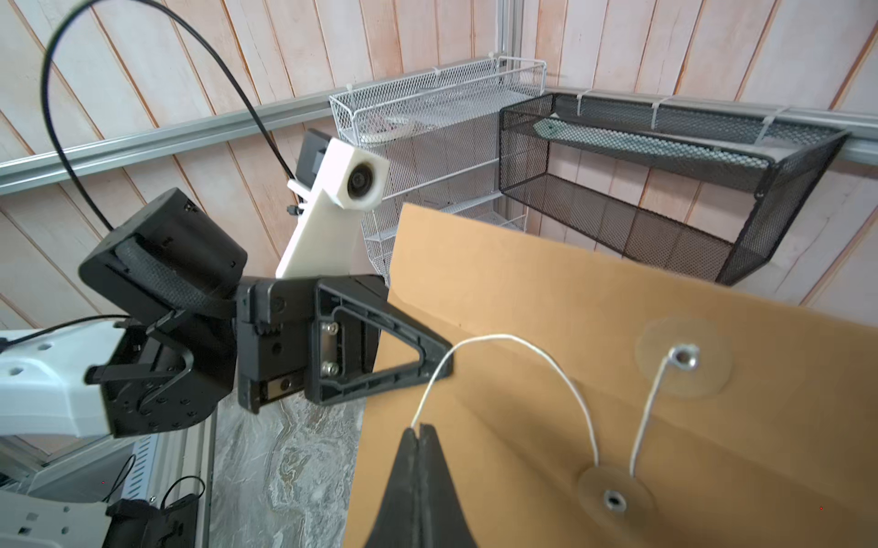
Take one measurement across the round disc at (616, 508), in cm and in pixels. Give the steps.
Real size ≈ 2.2 cm
Edge pixels: (598, 525), (644, 485)
Apparent size = √((644 - 598)² + (525 - 485)²) = 61 px
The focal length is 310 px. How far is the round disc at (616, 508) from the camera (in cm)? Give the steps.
Depth = focal length · real size / apparent size = 310 · 2.2 / 61 = 11.2 cm
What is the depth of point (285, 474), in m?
0.480
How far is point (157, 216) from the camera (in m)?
0.180
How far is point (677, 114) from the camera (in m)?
0.366
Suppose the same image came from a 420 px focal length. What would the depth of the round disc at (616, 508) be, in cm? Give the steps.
Depth = focal length · real size / apparent size = 420 · 2.2 / 61 = 15.1 cm
